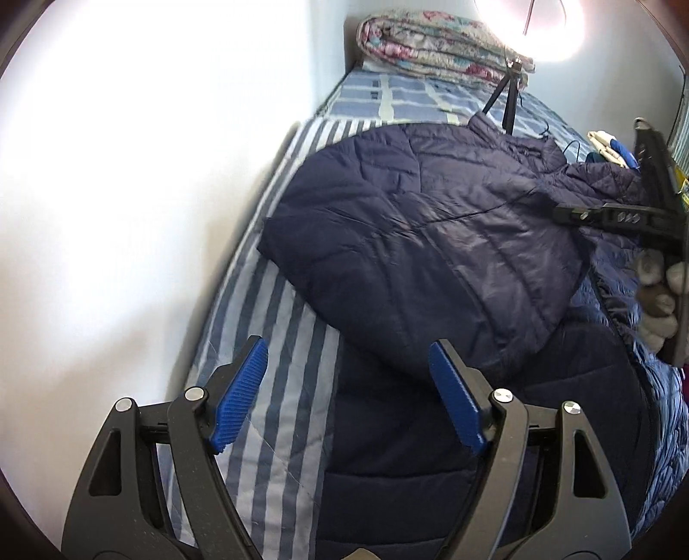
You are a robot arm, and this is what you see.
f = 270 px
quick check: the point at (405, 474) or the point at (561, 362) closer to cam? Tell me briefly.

Going with the point at (405, 474).

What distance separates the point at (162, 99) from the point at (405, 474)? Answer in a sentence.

It comes to 0.307 meters.

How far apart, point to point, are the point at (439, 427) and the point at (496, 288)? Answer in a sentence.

It comes to 0.106 meters.

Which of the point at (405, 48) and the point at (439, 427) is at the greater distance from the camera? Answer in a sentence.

The point at (405, 48) is farther.

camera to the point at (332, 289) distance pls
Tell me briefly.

About 0.189 meters from the camera.

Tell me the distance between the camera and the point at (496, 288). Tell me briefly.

About 0.171 meters from the camera.

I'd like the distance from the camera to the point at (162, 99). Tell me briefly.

Approximately 0.128 meters.

